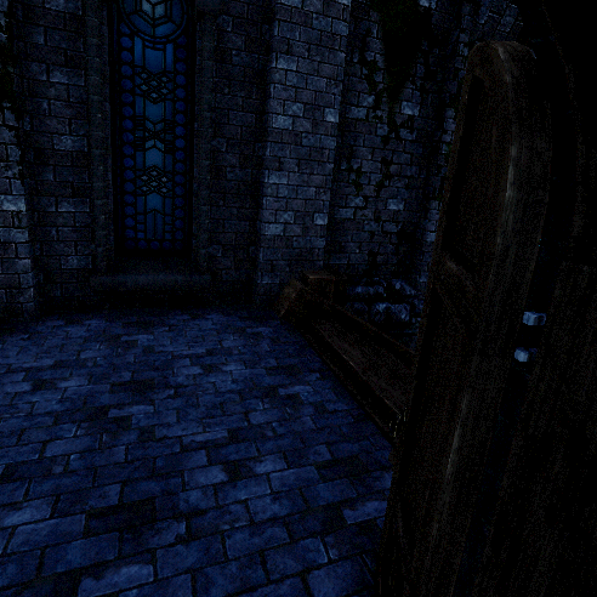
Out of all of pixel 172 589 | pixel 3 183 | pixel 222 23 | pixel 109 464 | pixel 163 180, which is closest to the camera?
pixel 172 589

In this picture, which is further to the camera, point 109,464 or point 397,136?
point 397,136

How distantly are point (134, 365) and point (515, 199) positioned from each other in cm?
411

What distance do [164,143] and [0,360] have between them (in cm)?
332

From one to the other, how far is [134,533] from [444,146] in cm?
633

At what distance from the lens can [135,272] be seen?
5364 millimetres

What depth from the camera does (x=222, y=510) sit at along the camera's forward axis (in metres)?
2.62

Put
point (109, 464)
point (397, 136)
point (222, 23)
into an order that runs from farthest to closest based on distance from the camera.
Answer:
point (397, 136)
point (222, 23)
point (109, 464)

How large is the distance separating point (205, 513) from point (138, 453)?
780mm

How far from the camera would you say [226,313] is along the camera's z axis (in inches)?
228

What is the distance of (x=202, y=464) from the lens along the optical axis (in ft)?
9.78

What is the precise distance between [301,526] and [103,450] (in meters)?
1.57

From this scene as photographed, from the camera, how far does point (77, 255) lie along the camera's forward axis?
5.20m

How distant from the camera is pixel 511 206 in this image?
854 mm

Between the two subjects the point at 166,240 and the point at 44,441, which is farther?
the point at 166,240

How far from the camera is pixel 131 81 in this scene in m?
5.08

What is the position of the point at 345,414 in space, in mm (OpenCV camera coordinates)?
(446, 1061, 3686)

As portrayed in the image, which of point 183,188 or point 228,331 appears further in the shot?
point 183,188

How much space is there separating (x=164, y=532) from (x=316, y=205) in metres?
4.44

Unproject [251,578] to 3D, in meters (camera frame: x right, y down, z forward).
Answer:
(-0.24, 1.50, 2.23)

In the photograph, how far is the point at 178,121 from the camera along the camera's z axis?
5.42 meters

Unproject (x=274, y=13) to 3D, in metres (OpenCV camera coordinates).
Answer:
(-0.30, -3.67, 4.75)

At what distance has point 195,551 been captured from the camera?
235 centimetres
